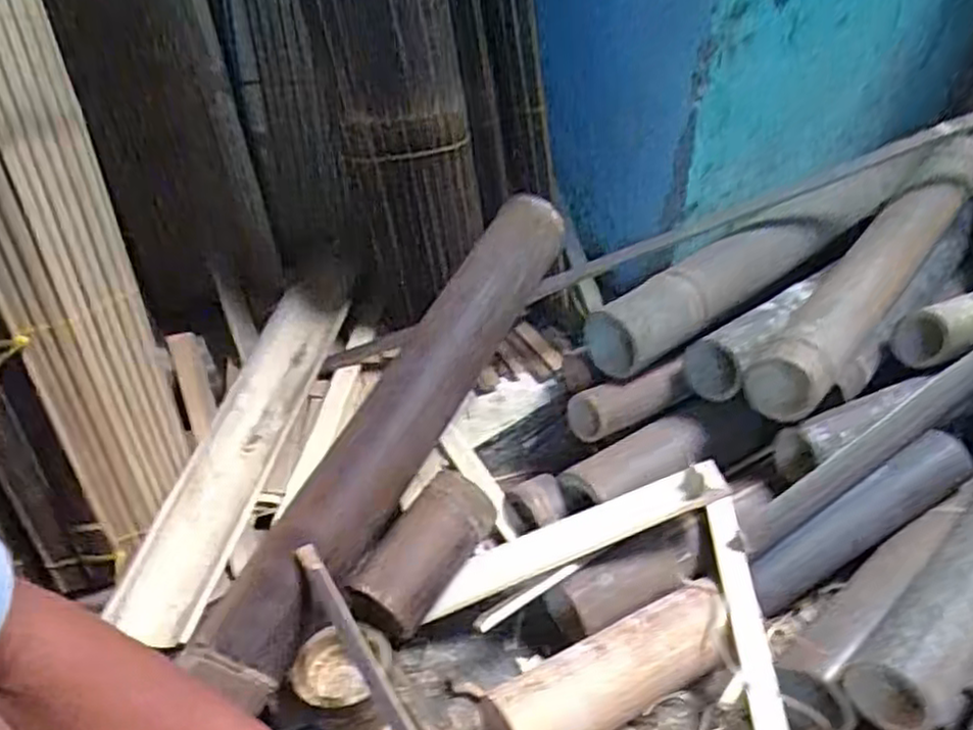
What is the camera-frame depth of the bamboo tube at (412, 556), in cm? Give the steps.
Opposite edges: (473, 484), (368, 624)
Physical size across the view ≈ 15.0 cm
Size in pixels = √((473 − 368)² + (624 − 484)²) = 175 px
Focal length ≈ 760 px
Depth = focal length × physical size ÷ size in pixels = 760 × 15.0 ÷ 175 = 65.1 cm
